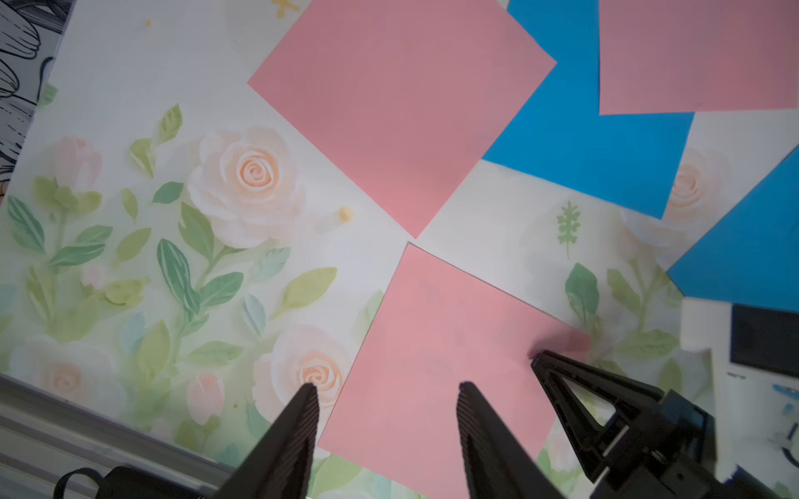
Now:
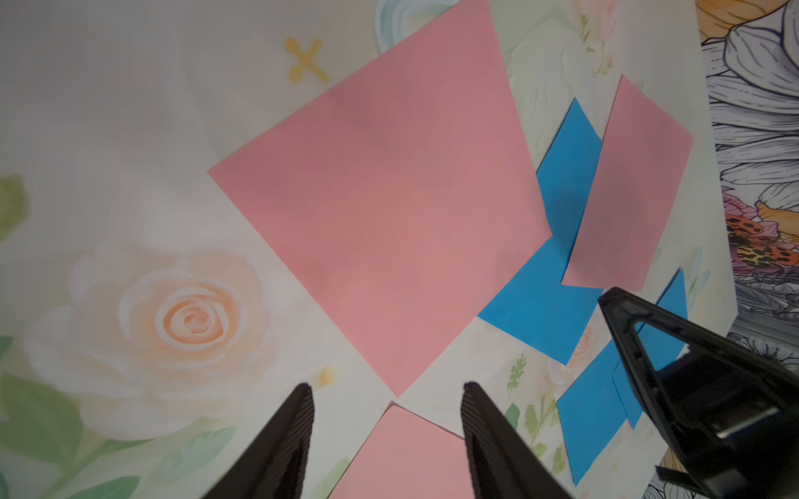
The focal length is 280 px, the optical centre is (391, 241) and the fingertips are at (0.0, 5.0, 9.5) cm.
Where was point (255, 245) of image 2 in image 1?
[279, 121]
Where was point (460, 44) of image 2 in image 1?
out of view
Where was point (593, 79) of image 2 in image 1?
out of view
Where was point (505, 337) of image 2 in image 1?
[532, 180]
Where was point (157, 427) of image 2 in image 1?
[247, 241]
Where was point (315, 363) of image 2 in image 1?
[336, 203]
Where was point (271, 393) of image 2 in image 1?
[308, 224]
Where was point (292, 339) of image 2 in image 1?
[314, 185]
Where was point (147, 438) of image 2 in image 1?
[243, 247]
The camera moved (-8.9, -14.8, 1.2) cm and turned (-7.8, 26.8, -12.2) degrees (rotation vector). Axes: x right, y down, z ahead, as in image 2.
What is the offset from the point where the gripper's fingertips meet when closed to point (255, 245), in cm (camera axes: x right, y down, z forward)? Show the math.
Same point in image 1: (279, 121)
Lens distortion: small
Without the rotation = (279, 121) rotated by (7.8, -26.8, 12.2) degrees = (105, -38)
Parallax in y = -38 − 245 = -283 px
Pixels from centre = -38 − 241 = -279 px
Depth = (focal length × move down − pixels from centre × move ahead) / parallax = (280 × (-14.8) − (-279) × 1.2) / (-283) = (-4144 − (-334.8)) / (-283) = -3809.2 / (-283) = 13.5 cm
Right of the camera = (x − centre x) × depth / focal length = (255 − 391) × 13.5 / 280 = -6.6 cm
Down from the camera = (y − centre y) × depth / focal length = (245 − 241) × 13.5 / 280 = 0.2 cm
From the fingertips = (right, down, depth) − fingertips = (-6.6, 0.2, 13.5) − (0.0, 5.0, 9.5) = (-6.6, -4.8, 4.0) cm
Between the fingers? no
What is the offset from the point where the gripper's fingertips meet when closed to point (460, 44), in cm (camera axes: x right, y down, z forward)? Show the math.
Same point in image 1: out of view, so can't triangulate
Estimated depth ≈ 16.6 cm
Right of the camera ≈ 4.1 cm
Down from the camera ≈ -11.0 cm
From the fingertips = (right, down, depth) − fingertips = (4.1, -11.0, 16.6) − (0.0, 5.0, 9.5) = (4.1, -16.0, 7.1) cm
Between the fingers? no
